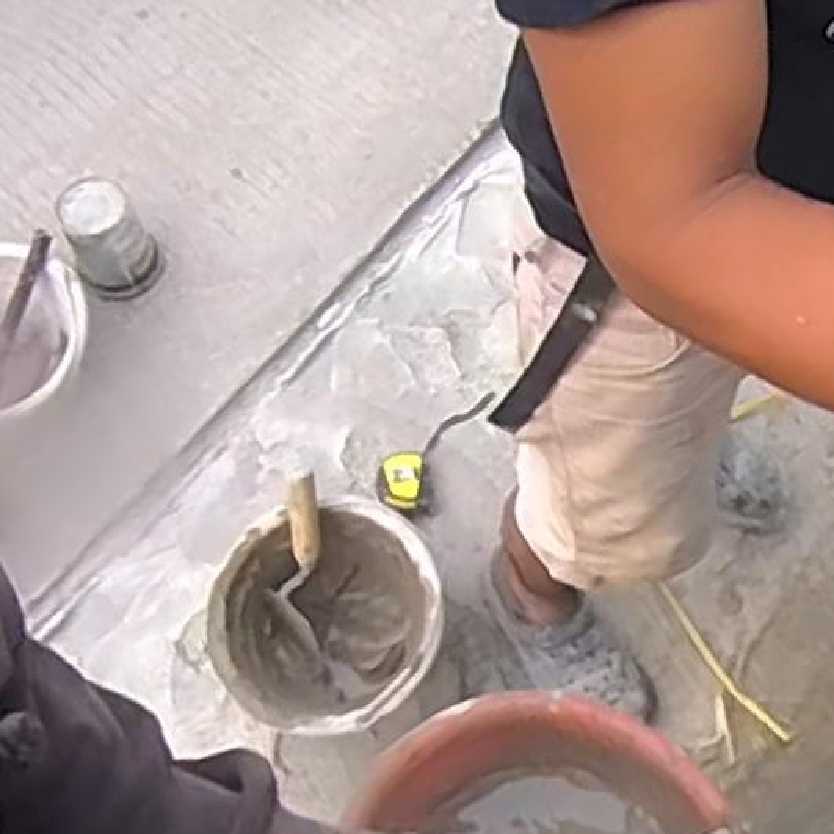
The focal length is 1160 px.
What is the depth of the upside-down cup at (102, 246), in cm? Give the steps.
Opposite edges: (68, 184), (142, 293)
Real span ≈ 17.5 cm
Apparent span = √((142 − 68)² + (293 − 184)²) = 132 px
Distance = focal length × real span / apparent span = 1160 × 17.5 / 132 = 153.8 cm
